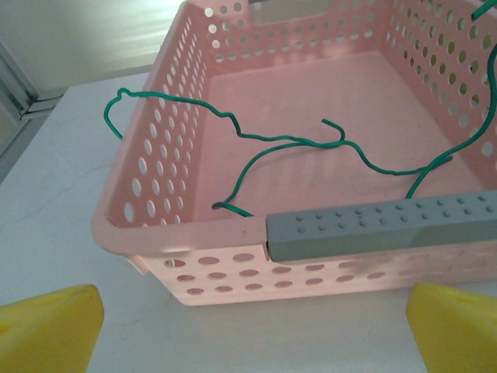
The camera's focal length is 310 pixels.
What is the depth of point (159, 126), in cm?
18.2
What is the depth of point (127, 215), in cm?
12.8
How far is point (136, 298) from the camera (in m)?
0.179
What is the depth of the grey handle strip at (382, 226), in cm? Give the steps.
Physical size ≈ 1.5 cm
Endpoints: (380, 203), (385, 250)
Size in the image = √((385 − 380)² + (250 − 203)²) = 47 px
Depth = focal length × physical size ÷ size in the image = 310 × 1.5 ÷ 47 = 9.9 cm
